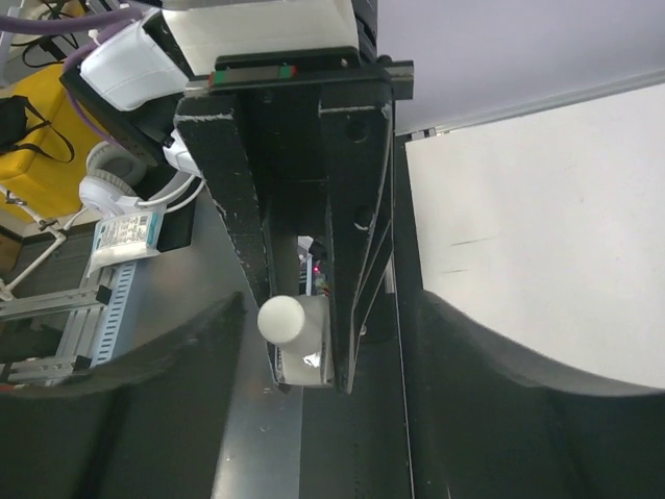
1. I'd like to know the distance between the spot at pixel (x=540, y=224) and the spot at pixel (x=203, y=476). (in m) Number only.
0.528
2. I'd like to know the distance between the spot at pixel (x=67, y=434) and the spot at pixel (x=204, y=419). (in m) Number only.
0.056
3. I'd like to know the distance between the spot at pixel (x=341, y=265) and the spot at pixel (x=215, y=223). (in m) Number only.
0.606
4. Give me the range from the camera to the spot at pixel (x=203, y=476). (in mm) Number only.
118
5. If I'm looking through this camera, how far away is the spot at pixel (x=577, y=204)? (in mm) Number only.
529
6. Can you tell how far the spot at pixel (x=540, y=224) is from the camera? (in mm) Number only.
532
